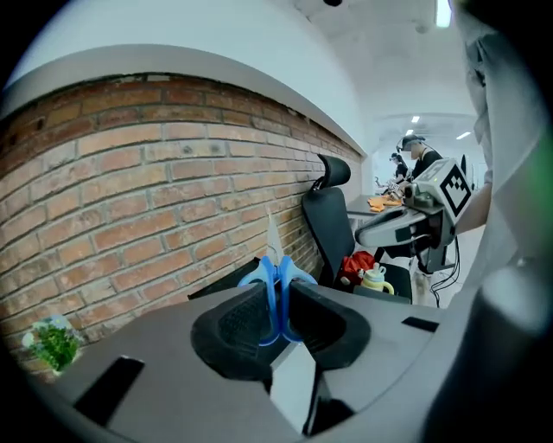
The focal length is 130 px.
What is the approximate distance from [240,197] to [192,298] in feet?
1.14

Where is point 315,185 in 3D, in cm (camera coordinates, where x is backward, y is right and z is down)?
(-76.2, 23.6, -20.7)

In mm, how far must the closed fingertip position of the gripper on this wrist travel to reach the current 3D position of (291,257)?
622

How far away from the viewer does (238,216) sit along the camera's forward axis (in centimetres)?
45.4

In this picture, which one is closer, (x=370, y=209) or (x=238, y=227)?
(x=238, y=227)

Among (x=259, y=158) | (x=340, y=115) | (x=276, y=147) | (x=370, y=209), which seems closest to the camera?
(x=259, y=158)

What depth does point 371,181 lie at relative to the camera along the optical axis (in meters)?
2.13

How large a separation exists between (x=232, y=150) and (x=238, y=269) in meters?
0.40

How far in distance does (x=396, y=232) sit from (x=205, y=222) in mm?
445

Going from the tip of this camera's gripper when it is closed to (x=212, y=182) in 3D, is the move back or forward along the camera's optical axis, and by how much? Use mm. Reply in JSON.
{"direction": "forward", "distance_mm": 263}

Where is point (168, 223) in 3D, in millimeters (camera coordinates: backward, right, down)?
(-293, -292, 11)

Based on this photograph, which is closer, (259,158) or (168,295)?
(168,295)

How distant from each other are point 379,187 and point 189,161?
14.040 feet

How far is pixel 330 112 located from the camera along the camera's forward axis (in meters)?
0.65

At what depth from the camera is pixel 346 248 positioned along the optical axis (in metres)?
0.81

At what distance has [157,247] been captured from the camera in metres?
0.28

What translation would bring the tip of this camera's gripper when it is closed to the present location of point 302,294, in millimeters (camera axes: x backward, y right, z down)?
(20, 12, 3)

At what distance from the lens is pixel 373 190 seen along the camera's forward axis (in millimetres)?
2169

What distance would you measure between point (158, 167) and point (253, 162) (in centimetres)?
31.8

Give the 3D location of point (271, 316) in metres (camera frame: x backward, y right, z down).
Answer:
(-0.101, -0.005, 0.086)

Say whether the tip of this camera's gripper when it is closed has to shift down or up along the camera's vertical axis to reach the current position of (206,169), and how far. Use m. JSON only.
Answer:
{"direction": "up", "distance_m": 0.207}

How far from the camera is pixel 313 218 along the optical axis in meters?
0.60

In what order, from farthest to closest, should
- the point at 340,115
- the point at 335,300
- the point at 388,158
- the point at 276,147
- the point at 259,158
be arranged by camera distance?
the point at 388,158 > the point at 340,115 > the point at 276,147 > the point at 259,158 > the point at 335,300

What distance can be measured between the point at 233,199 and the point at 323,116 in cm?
71.3

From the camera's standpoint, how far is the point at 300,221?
73.5 centimetres

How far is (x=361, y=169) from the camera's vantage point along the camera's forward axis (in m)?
2.12
